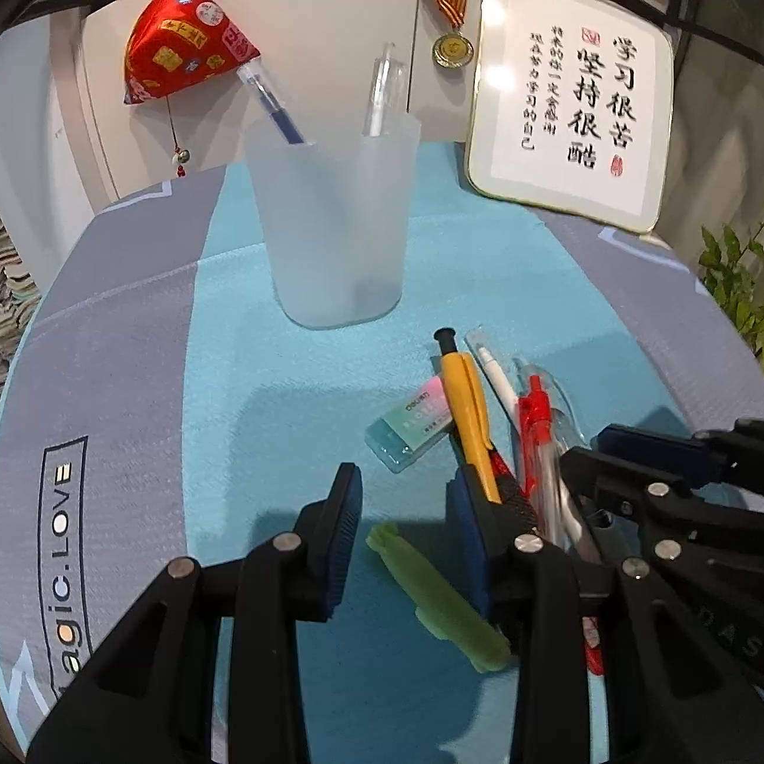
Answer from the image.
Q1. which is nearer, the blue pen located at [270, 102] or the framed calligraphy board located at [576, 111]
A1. the blue pen

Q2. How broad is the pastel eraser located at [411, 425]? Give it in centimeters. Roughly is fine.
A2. roughly 2 centimeters

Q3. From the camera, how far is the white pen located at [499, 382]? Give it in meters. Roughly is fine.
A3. roughly 0.16 meters

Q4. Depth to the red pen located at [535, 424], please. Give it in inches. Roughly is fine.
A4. roughly 5 inches

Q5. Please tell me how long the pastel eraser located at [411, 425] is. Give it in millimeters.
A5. roughly 35 millimeters

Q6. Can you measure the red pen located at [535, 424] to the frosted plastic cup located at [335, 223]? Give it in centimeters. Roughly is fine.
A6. roughly 11 centimeters

